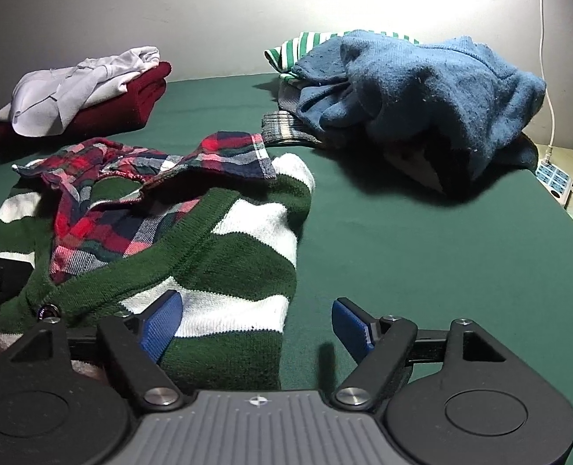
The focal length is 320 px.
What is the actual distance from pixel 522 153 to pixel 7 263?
48.0 centimetres

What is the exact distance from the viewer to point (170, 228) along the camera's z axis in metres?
0.170

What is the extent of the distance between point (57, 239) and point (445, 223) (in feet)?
0.883

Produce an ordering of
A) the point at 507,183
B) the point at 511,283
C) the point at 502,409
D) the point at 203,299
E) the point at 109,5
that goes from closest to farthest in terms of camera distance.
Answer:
the point at 502,409 < the point at 203,299 < the point at 511,283 < the point at 507,183 < the point at 109,5

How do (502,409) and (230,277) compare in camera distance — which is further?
(230,277)

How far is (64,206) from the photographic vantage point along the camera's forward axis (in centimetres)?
15.3

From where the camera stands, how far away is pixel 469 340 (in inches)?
3.25

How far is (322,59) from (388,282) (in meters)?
0.321

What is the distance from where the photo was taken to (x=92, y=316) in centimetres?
12.2

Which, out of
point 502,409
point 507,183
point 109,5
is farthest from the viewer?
point 109,5

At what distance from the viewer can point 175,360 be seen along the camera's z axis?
122 millimetres

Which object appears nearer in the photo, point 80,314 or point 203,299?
point 80,314

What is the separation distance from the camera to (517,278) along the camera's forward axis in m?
0.200

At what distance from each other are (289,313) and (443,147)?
0.628 feet

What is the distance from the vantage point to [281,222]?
195mm

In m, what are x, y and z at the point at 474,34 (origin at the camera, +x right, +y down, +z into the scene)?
(0.412, -0.410, 0.514)

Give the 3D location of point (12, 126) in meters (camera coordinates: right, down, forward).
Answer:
(-0.368, -0.142, 0.309)

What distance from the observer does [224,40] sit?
516 mm

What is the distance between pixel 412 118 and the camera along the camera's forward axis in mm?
246

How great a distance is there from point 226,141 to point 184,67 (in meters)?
0.417

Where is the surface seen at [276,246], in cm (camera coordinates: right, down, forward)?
(-0.6, 0.8, 18.1)

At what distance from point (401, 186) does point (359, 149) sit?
0.228 ft

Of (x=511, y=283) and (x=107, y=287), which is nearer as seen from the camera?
(x=107, y=287)
